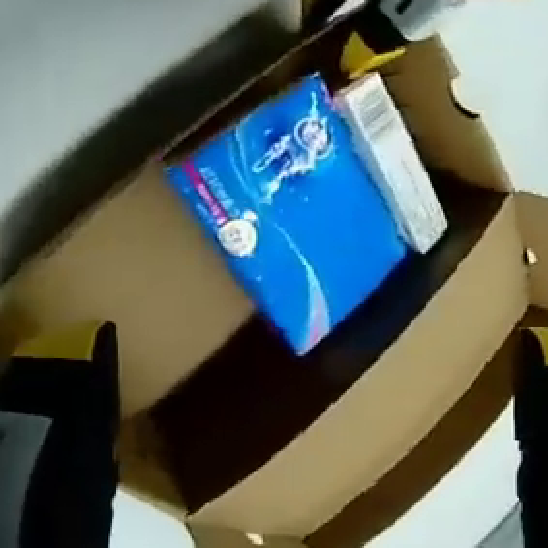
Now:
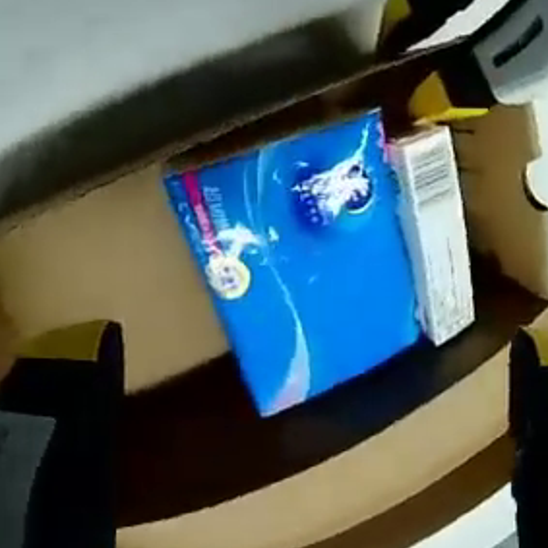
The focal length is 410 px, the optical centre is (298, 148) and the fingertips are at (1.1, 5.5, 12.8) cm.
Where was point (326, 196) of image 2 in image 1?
[296, 151]
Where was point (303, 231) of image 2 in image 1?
[287, 184]
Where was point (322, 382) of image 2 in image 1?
[340, 308]
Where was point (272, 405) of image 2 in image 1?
[305, 343]
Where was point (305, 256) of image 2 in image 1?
[295, 205]
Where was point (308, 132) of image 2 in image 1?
[268, 104]
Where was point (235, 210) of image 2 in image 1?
[229, 180]
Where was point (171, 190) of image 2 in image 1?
[174, 180]
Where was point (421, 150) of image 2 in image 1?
[360, 95]
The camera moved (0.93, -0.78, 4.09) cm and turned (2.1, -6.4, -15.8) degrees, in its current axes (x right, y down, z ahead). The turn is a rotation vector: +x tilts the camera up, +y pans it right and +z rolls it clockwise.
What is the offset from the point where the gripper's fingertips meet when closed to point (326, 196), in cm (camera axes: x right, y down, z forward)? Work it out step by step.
Match in image 1: (296, 151)
Lens distortion: small
Corrected for the turn = (296, 151) rotated by (-2.1, 6.4, 15.8) degrees = (339, 172)
Shift in y = 172 − 196 = -24 px
Pixels from centre = 172 − 148 = 24 px
Depth = (focal length × move down − pixels from centre × move ahead) ÷ shift = (410 × (-0.78) − 24 × 4.09) ÷ (-24) = (-319.8 − 98.16) ÷ (-24) = -417.96 ÷ (-24) = 17.4 cm
Right of the camera = (x − centre x) × depth ÷ focal length = (326 − 298) × 17.4 ÷ 410 = 1.2 cm
Down from the camera = (y − centre y) × depth ÷ focal length = (196 − 148) × 17.4 ÷ 410 = 2.0 cm
From the fingertips = (right, down, depth) − fingertips = (1.2, 2.0, 17.4) − (1.1, 5.5, 12.8) = (0.1, -3.5, 4.6) cm
Would closing now pinch that exact spot? no
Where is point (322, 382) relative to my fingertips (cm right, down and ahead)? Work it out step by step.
Match in image 1: (340, 308)
Lens distortion: too large to triangulate
Estimated depth ≈ 18.1 cm
Right of the camera ≈ 1.2 cm
Down from the camera ≈ 11.7 cm
From the fingertips = (right, down, depth) − fingertips = (1.2, 11.7, 18.1) − (1.1, 5.5, 12.8) = (0.1, 6.2, 5.3) cm
Would closing now pinch that exact spot? no
